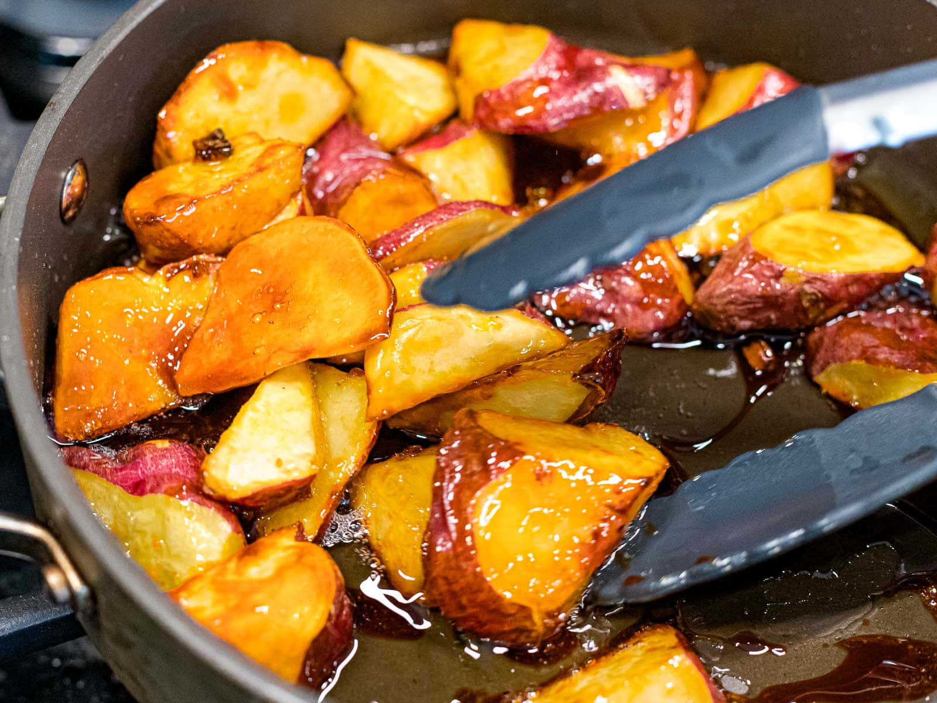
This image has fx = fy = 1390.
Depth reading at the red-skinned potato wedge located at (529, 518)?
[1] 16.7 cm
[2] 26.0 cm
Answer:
2
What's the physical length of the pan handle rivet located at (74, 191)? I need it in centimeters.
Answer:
1.4 cm
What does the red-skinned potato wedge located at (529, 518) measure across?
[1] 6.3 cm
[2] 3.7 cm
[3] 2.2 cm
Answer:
2
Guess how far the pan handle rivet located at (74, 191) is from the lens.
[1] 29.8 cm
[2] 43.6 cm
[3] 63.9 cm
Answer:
1
